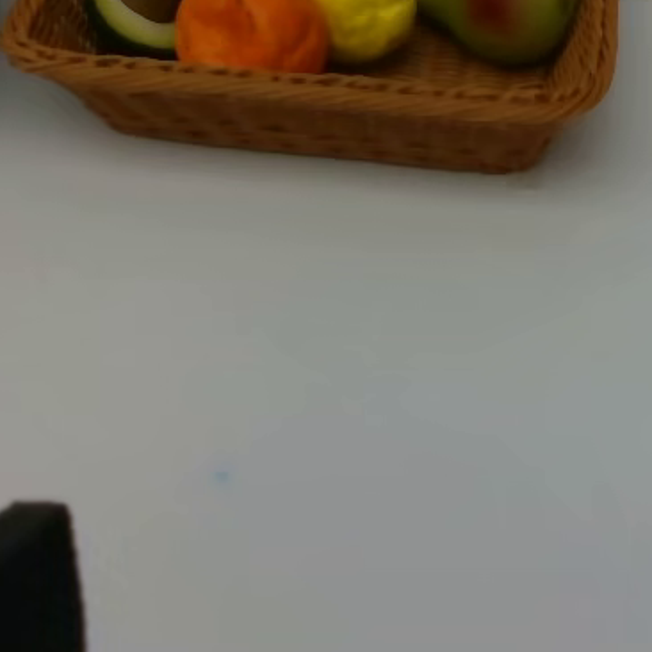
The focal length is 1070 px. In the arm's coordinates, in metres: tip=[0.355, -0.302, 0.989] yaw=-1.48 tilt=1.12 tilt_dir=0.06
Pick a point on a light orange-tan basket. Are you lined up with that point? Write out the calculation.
Light orange-tan basket: pixel (335, 129)
Where the gripper would land if it went straight down: below the picture
Gap right in the picture: about -0.056 m
Gap up in the picture: about 0.335 m
Picture right, in the arm's axes = (cos(yaw), sin(yaw)) = (cos(-1.48), sin(-1.48)) = (0.091, -0.996)
Picture up, in the arm's axes = (-sin(yaw), cos(yaw)) = (0.996, 0.091)
Move = gap right * picture right + gap up * picture up = -0.056 * (0.091, -0.996) + 0.335 * (0.996, 0.091) = (0.329, 0.086) m
Goal = tip + move = (0.355, -0.302) + (0.329, 0.086) = (0.684, -0.216) m
Distance to move = sqrt(0.329^2 + 0.086^2) = 0.340 m
Lined up (within 0.02 m)? 0.340 >= 0.02, so no
